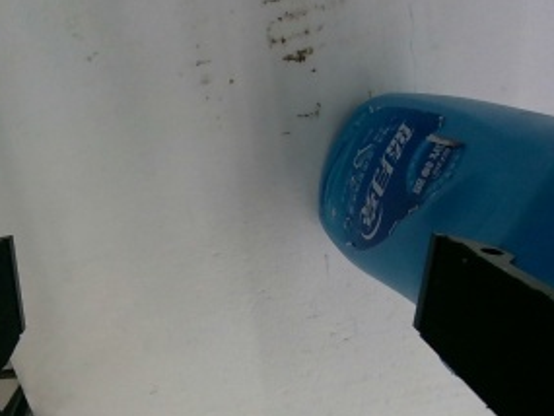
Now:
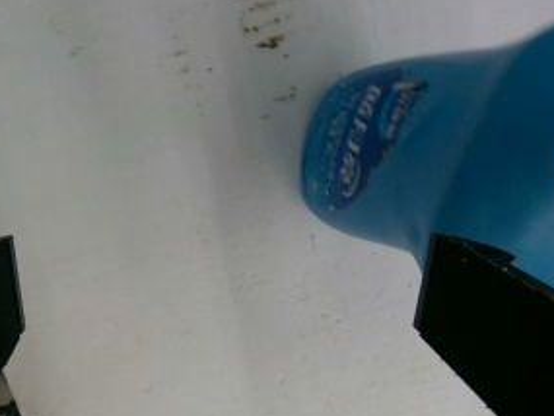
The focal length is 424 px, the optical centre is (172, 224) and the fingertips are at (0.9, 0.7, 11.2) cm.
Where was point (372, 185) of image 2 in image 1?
[393, 237]
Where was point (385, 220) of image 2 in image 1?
[404, 274]
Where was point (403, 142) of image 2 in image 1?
[431, 205]
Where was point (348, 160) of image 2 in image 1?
[370, 200]
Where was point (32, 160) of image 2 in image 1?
[43, 165]
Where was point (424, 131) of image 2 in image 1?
[455, 202]
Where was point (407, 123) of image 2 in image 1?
[437, 184]
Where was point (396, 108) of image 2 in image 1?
[427, 163]
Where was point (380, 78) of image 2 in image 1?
[412, 118]
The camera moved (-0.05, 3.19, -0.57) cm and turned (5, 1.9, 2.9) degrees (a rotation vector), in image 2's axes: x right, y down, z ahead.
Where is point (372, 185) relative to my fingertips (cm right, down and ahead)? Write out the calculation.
Match in image 1: (393, 237)
Lens distortion: small
With the camera's turn undone = (393, 237) rotated by (-5, -1.9, -2.9) degrees = (378, 263)
Disparity in y = 263 − 185 = 78 px
Pixels from centre = 263 − 224 = 39 px
Depth = (focal length × move down − pixels from centre × move ahead) ÷ disparity = (424 × 3.19 − 39 × (-0.57)) ÷ 78 = (1352.56 − (-22.23)) ÷ 78 = 1374.79 ÷ 78 = 17.6 cm
Right of the camera = (x − centre x) × depth ÷ focal length = (372 − 172) × 17.6 ÷ 424 = 8.3 cm
Down from the camera = (y − centre y) × depth ÷ focal length = (185 − 224) × 17.6 ÷ 424 = -1.6 cm
From the fingertips = (right, down, depth) − fingertips = (8.3, -1.6, 17.6) − (0.9, 0.7, 11.2) = (7.4, -2.3, 6.4) cm
If I closed now, would that point be between the fingertips? no
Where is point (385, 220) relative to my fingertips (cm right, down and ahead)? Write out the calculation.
Match in image 1: (404, 274)
Lens distortion: small
With the camera's turn undone = (404, 274) rotated by (-5, -1.9, -2.9) degrees = (392, 299)
Disparity in y = 299 − 220 = 79 px
Pixels from centre = 299 − 224 = 75 px
Depth = (focal length × move down − pixels from centre × move ahead) ÷ disparity = (424 × 3.19 − 75 × (-0.57)) ÷ 79 = (1352.56 − (-42.75)) ÷ 79 = 1395.31 ÷ 79 = 17.7 cm
Right of the camera = (x − centre x) × depth ÷ focal length = (385 − 172) × 17.7 ÷ 424 = 8.9 cm
Down from the camera = (y − centre y) × depth ÷ focal length = (220 − 224) × 17.7 ÷ 424 = -0.2 cm
From the fingertips = (right, down, depth) − fingertips = (8.9, -0.2, 17.7) − (0.9, 0.7, 11.2) = (8.0, -0.9, 6.5) cm
If I closed now, would that point be between the fingertips? no
